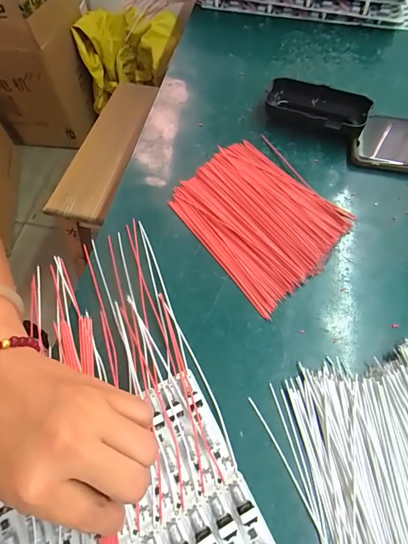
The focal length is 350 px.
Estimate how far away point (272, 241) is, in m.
0.32
